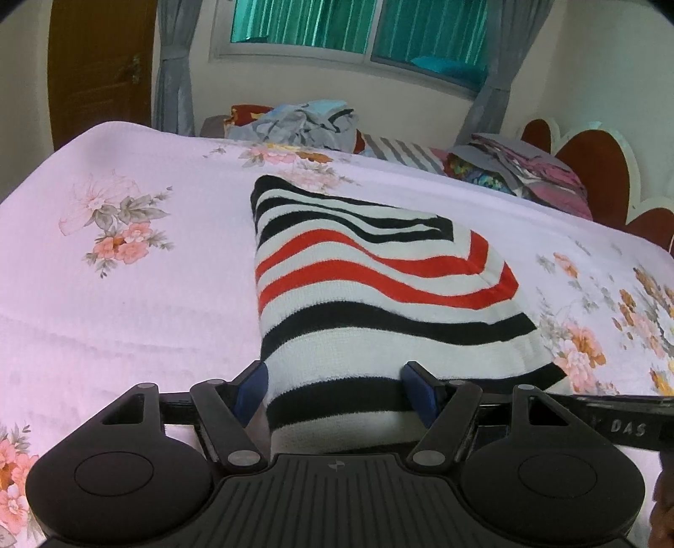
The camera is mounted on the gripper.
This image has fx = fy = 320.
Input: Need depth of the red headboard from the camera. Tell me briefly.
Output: 116.2 cm from the camera.
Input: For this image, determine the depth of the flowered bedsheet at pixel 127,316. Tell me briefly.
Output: That's 18.8 cm.
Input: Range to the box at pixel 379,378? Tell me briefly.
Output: I can't tell, because I don't see any box.
